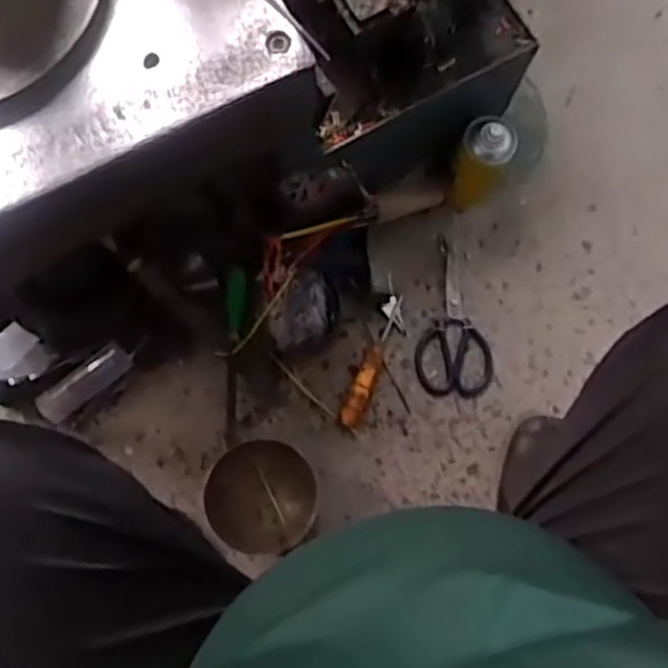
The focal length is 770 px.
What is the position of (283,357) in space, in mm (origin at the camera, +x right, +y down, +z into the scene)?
(-66, 31, 1001)

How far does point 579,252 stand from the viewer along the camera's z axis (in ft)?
3.476

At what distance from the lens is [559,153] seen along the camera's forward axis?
3.524 ft

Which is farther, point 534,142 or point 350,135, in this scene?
point 534,142

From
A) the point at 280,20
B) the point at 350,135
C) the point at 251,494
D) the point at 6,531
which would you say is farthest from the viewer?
the point at 251,494

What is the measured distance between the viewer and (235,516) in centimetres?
96.9

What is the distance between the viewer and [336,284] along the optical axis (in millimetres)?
1011

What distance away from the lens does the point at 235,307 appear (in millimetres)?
960

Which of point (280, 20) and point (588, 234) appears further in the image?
point (588, 234)

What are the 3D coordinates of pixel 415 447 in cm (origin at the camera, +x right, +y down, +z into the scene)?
(10.4, 14.6, 99.3)

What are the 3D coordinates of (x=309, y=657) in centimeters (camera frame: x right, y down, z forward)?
(-1.3, 16.6, 39.9)

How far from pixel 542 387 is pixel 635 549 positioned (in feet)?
1.513

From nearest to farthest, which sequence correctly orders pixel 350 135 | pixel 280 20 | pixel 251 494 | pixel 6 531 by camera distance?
pixel 6 531 < pixel 280 20 < pixel 350 135 < pixel 251 494

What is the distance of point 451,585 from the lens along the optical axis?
448 millimetres

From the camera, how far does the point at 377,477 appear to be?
98.5 centimetres

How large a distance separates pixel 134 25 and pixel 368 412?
556 mm

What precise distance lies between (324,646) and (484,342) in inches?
25.98

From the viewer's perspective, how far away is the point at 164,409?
0.985 m

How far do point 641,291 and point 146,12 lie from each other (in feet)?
2.421

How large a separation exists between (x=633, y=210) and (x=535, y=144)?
0.163m

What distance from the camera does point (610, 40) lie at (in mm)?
1201

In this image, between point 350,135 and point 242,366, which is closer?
point 350,135

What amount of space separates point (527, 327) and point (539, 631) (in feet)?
2.226
